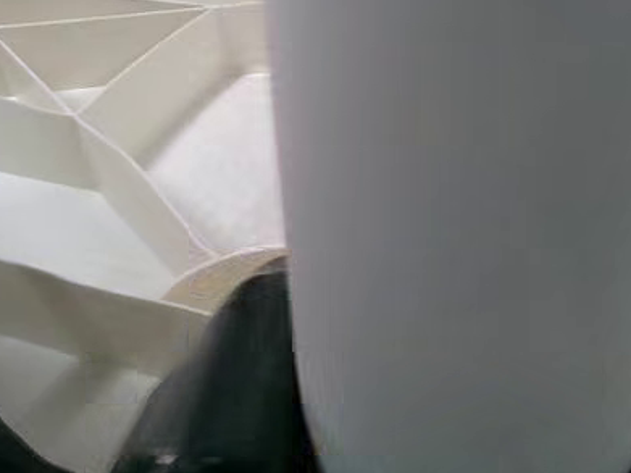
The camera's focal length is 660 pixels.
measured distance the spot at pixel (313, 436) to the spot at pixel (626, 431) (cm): 2.8
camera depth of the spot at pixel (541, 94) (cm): 4.8
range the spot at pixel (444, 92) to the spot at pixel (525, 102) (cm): 0.6
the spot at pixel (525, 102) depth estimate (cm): 4.8
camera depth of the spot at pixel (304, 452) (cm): 6.3
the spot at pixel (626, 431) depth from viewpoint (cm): 5.4
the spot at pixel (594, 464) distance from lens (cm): 5.4
